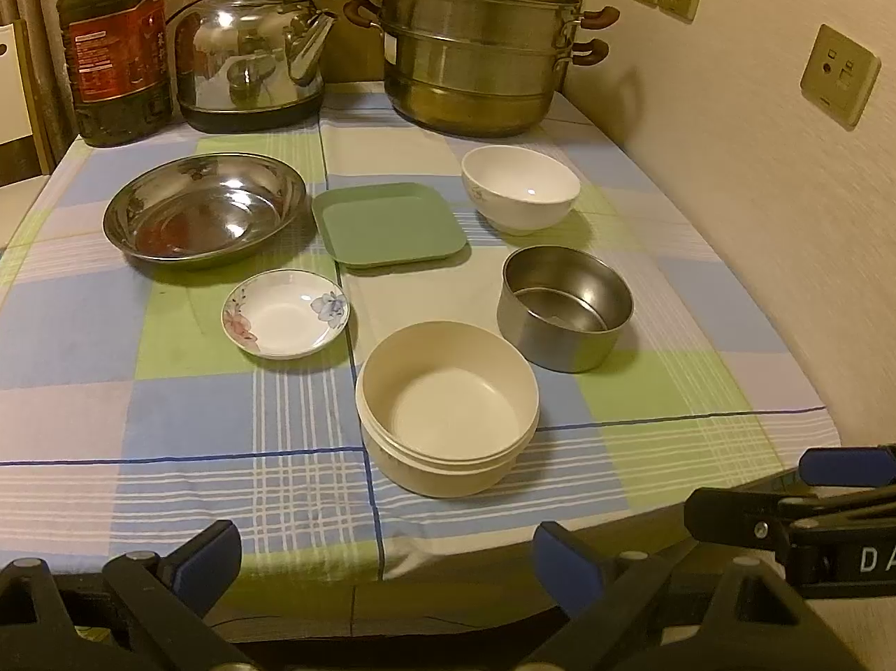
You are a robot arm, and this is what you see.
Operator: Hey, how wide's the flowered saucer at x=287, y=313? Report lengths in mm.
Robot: 107 mm
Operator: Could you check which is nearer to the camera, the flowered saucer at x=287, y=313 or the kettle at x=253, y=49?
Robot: The flowered saucer
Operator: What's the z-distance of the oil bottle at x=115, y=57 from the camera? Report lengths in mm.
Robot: 526 mm
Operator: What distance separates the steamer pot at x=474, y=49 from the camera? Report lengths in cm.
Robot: 55.4 cm
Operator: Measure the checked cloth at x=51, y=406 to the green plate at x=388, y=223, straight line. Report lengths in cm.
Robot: 36.9 cm
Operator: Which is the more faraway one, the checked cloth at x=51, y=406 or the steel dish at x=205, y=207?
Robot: The steel dish
